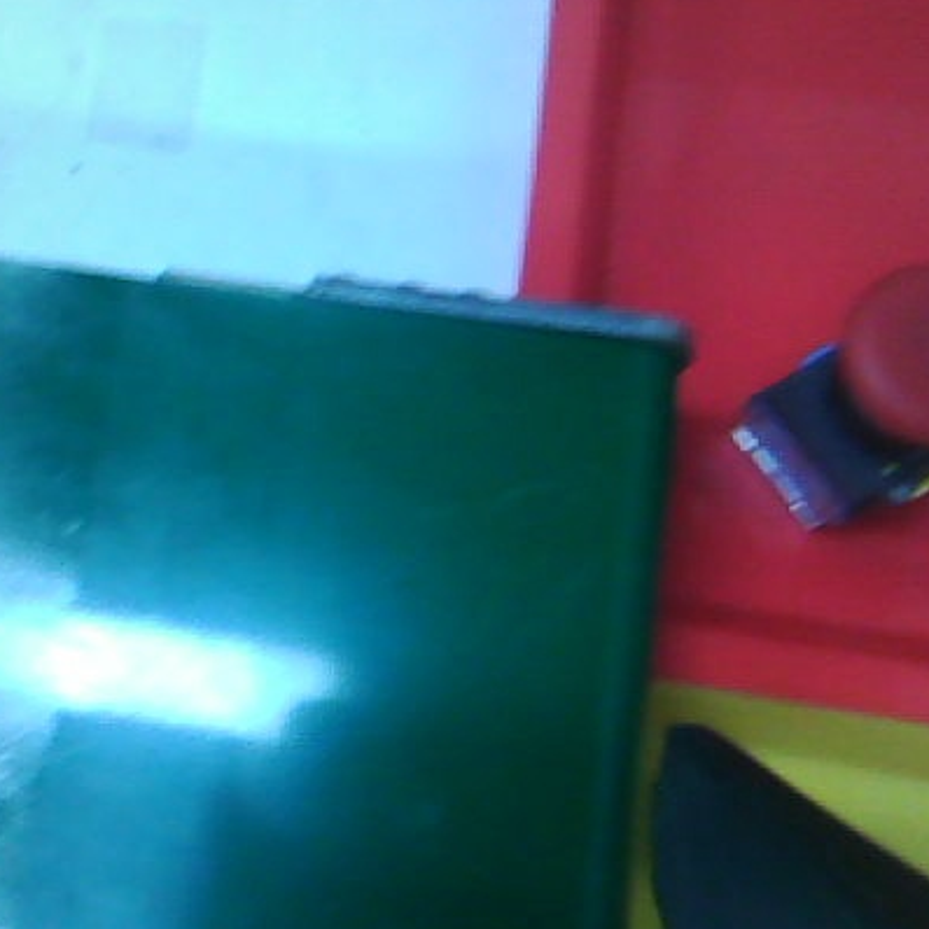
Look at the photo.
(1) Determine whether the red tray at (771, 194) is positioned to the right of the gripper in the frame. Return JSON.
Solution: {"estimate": true}
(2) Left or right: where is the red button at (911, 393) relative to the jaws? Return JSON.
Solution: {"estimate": "right"}
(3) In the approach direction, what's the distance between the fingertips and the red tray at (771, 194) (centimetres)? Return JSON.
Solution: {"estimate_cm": 21.7}
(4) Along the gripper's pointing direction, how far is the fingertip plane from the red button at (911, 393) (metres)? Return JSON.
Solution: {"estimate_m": 0.110}
